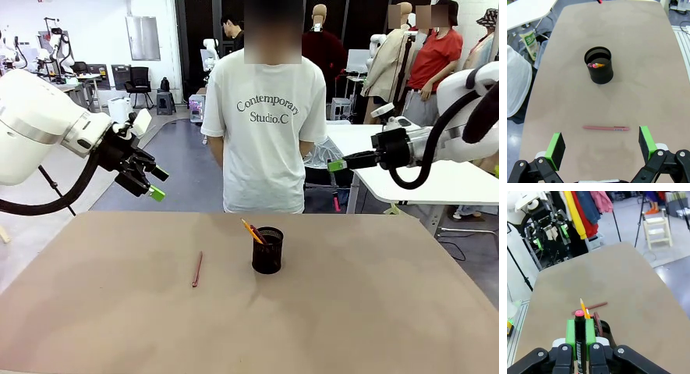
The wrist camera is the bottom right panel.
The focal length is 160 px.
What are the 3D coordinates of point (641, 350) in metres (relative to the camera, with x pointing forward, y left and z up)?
(0.413, -0.121, -0.187)

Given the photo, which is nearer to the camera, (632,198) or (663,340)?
(663,340)

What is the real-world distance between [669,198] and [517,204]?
12.586 ft

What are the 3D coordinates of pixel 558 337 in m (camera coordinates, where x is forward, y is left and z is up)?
(0.530, 0.133, -0.190)

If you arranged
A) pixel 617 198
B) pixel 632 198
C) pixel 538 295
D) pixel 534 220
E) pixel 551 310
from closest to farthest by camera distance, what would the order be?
pixel 534 220 → pixel 551 310 → pixel 538 295 → pixel 617 198 → pixel 632 198

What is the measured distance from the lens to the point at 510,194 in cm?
48.2

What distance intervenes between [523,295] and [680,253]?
237.8cm

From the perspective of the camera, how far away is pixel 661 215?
371.8 cm

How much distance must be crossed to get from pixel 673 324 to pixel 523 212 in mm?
671

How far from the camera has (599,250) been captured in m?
0.974

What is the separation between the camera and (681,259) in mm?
2248

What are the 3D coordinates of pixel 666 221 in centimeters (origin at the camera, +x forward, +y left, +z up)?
(234.5, -112.5, 96.8)

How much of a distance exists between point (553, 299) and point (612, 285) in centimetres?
27.4

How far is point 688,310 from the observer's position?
60.67 inches

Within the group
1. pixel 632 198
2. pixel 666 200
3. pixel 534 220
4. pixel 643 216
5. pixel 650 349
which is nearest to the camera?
pixel 650 349

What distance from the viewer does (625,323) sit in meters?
0.508

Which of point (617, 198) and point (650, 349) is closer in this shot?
point (650, 349)

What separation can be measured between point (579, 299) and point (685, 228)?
3249 millimetres

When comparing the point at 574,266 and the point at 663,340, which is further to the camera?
the point at 574,266

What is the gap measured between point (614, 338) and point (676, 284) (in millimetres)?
1704

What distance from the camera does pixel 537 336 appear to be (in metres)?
0.558

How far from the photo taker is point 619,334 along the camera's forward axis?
479 mm

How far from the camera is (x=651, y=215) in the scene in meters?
3.869
